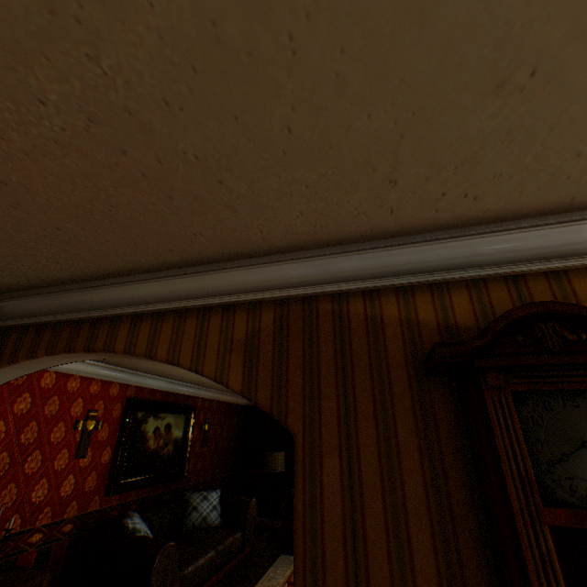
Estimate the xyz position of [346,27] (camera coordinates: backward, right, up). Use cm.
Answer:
(-70, 13, 64)

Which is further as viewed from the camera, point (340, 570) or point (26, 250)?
point (26, 250)

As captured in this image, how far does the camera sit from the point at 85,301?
198cm

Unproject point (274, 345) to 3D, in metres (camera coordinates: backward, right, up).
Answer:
(-1.55, -0.10, -0.27)

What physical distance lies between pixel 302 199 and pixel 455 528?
1.38 metres

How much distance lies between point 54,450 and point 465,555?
475cm

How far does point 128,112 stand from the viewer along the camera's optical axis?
900 mm

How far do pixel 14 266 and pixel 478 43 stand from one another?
2436 mm

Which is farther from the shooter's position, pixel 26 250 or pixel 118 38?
pixel 26 250

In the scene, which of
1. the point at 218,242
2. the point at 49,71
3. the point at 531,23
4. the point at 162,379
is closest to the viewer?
the point at 531,23

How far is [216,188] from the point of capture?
3.88 feet

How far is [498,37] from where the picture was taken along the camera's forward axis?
2.36 feet

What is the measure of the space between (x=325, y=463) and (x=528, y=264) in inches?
50.0

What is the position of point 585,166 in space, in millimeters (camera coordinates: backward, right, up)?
(-1066, 1061, 462)

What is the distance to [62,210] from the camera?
1312mm

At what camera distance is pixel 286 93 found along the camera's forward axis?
2.77ft

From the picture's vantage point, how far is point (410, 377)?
4.30 ft

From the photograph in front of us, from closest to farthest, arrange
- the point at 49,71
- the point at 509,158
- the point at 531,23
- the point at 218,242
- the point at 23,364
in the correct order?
the point at 531,23, the point at 49,71, the point at 509,158, the point at 218,242, the point at 23,364

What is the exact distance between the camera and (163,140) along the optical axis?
99 cm

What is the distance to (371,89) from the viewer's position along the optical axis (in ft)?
2.73

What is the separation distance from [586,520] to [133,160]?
1739 millimetres

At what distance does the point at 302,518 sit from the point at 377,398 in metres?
0.58

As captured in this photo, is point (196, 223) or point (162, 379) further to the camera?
point (162, 379)
